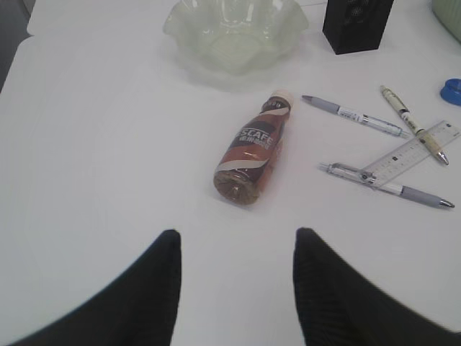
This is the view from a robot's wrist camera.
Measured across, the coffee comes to 54 millimetres.
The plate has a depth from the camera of 615 millimetres.
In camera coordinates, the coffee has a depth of 384 millimetres.
